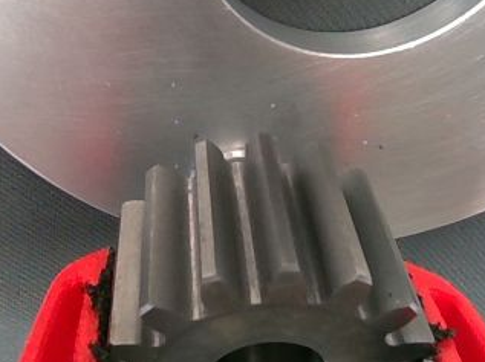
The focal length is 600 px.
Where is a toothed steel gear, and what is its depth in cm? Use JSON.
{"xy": [270, 321], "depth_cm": 7.1}
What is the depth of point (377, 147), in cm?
9.9
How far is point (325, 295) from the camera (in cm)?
6.9
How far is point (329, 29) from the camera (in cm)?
9.4
